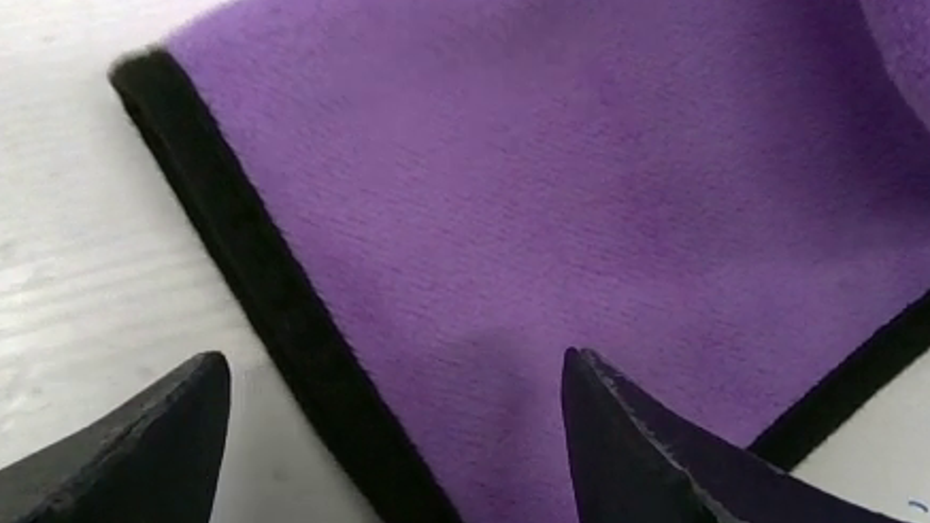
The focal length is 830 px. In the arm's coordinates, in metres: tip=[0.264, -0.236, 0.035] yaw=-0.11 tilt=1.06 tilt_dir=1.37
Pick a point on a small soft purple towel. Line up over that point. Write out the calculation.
Small soft purple towel: at (658, 100)
Going straight down, the gripper lands at: (385, 371)
Offset right in the picture ≈ 0.059 m
Offset up in the picture ≈ 0.059 m
Picture right, in the arm's axes = (cos(yaw), sin(yaw)) = (cos(-0.11), sin(-0.11)) = (0.994, -0.110)
Picture up, in the arm's axes = (-sin(yaw), cos(yaw)) = (0.110, 0.994)
Move = offset right * picture right + offset up * picture up = 0.059 * (0.994, -0.110) + 0.059 * (0.110, 0.994) = (0.065, 0.052) m
New position = tip + move = (0.264, -0.236) + (0.065, 0.052) = (0.329, -0.184) m
Length of the move = sqrt(0.065^2 + 0.052^2) = 0.083 m
Lined up before the move (within 0.02 m)? 0.083 >= 0.02, so no
